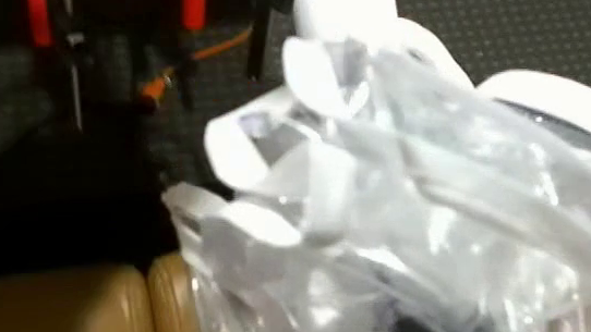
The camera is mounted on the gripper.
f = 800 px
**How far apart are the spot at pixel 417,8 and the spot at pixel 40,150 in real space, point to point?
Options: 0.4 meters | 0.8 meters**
0.8 meters

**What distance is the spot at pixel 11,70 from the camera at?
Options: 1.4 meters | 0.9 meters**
1.4 meters

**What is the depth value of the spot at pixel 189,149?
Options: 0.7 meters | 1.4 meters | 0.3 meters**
1.4 meters

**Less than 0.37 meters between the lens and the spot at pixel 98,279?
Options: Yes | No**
No

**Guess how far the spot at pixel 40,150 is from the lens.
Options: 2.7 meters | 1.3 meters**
1.3 meters

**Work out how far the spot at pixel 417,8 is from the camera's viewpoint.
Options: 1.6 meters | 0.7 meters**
1.6 meters

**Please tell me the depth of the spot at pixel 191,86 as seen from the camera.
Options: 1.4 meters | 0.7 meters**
1.4 meters

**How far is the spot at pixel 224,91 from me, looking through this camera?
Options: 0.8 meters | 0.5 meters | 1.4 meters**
1.4 meters

